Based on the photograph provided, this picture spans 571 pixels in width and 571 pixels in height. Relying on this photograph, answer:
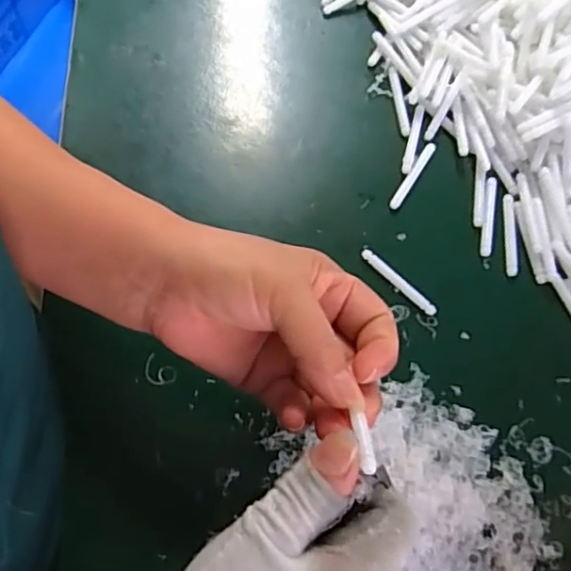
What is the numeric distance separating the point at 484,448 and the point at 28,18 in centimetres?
90.8

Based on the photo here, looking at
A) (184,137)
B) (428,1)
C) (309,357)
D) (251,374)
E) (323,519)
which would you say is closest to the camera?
(323,519)

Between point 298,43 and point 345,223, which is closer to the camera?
point 345,223

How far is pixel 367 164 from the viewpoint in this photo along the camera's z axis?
0.432 metres

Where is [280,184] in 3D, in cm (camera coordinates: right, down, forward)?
(-0.6, -6.9, 41.2)

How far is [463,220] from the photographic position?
1.391 feet

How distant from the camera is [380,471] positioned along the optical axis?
9.70 inches

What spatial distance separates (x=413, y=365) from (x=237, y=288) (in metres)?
0.159

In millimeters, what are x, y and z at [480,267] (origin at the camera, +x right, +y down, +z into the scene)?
(125, -11, 416)

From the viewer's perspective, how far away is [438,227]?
1.377 ft

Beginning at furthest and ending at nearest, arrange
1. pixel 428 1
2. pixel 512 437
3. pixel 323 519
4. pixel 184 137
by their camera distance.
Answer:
1. pixel 428 1
2. pixel 184 137
3. pixel 512 437
4. pixel 323 519

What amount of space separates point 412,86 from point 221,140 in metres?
0.145

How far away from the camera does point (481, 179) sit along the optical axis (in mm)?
435

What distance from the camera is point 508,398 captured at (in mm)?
386

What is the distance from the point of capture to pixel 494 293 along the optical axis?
41.1cm

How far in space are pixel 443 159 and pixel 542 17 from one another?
0.397 ft

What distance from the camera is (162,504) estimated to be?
33.2 centimetres

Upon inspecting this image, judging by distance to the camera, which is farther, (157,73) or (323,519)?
(157,73)

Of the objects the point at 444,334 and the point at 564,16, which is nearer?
the point at 444,334

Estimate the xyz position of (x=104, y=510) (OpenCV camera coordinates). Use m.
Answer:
(-0.105, 0.130, 0.326)

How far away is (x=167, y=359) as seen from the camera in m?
0.361

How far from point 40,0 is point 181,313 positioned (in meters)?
0.860

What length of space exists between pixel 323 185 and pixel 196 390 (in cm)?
16.7
